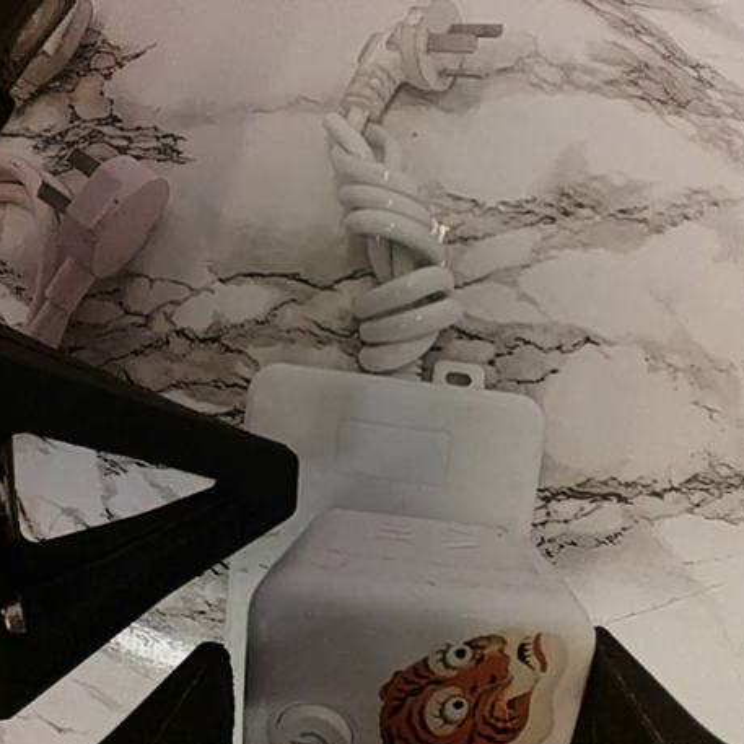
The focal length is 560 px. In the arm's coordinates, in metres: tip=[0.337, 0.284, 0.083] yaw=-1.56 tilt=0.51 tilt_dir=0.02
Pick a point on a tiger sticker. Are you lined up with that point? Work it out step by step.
Tiger sticker: pixel (469, 712)
Going straight down, the gripper lands at: (394, 671)
Gap right in the image ~ 0.011 m
Gap up in the image ~ 0.002 m
Image right, in the arm's axes = (cos(yaw), sin(yaw)) = (cos(-1.56), sin(-1.56)) = (0.011, -1.000)
Image up, in the arm's axes = (-sin(yaw), cos(yaw)) = (1.000, 0.011)
Move = gap right * image right + gap up * image up = 0.011 * (0.011, -1.000) + 0.002 * (1.000, 0.011) = (0.002, -0.011) m
Goal = tip + move = (0.337, 0.284) + (0.002, -0.011) = (0.339, 0.273) m
Distance to move = sqrt(0.002**2 + (-0.011)**2) = 0.011 m
Lined up (within 0.02 m)? 0.011 < 0.02, so yes
